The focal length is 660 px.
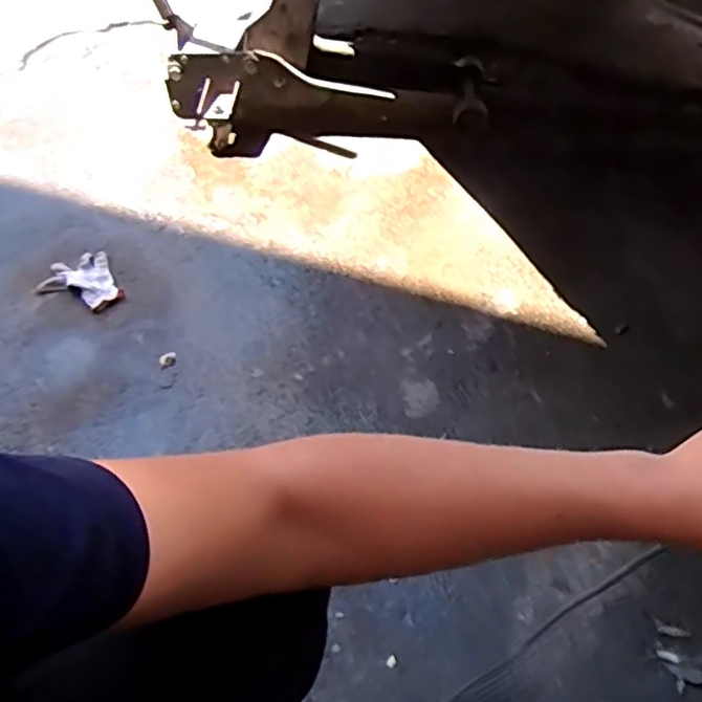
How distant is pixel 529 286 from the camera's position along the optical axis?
120.5 centimetres

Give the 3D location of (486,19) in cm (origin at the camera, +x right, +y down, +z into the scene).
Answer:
(41.2, -100.7, 200.3)

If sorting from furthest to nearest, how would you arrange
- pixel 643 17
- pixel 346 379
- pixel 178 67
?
1. pixel 643 17
2. pixel 178 67
3. pixel 346 379

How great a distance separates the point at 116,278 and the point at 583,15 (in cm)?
161.7

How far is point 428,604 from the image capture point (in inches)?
33.09

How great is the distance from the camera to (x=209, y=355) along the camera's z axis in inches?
44.16

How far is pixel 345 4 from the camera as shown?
203.0cm

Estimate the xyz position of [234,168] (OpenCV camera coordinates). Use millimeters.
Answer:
(-261, -409, 1475)

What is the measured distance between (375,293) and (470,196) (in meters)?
0.32

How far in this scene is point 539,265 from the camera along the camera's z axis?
1.26 meters

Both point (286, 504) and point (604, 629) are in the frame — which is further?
point (604, 629)

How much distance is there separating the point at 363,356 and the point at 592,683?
1.853 feet

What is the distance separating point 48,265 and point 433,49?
122.5cm

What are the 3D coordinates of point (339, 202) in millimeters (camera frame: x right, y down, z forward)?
(-23, -310, 1377)

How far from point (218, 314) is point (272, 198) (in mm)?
355

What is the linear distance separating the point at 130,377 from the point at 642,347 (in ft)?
2.81

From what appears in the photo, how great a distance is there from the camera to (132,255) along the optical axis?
4.291 ft

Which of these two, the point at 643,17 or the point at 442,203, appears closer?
the point at 442,203

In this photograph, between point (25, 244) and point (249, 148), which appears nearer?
point (25, 244)

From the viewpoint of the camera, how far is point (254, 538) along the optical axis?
35.1 centimetres

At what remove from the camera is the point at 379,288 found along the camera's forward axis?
3.993 feet

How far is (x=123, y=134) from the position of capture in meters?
1.97

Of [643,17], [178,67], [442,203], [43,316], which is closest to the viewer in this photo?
[43,316]
